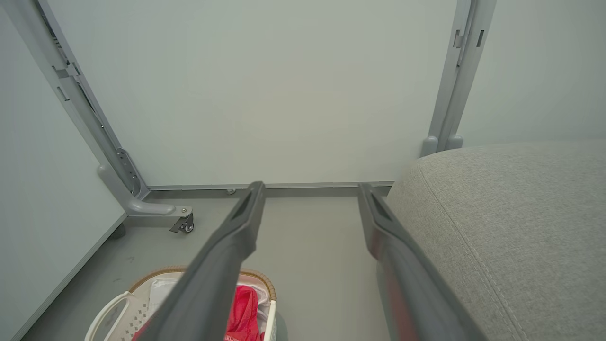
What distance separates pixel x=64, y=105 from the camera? Approximately 0.535 m.
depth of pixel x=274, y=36 0.538 m from the camera.
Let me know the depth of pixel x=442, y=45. About 0.525 m.
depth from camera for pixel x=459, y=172 The camera is 0.332 m from pixel x=459, y=172.
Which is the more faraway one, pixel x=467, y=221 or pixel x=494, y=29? The more distant is pixel x=494, y=29.
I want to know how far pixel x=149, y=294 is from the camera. It's about 0.452 m away.
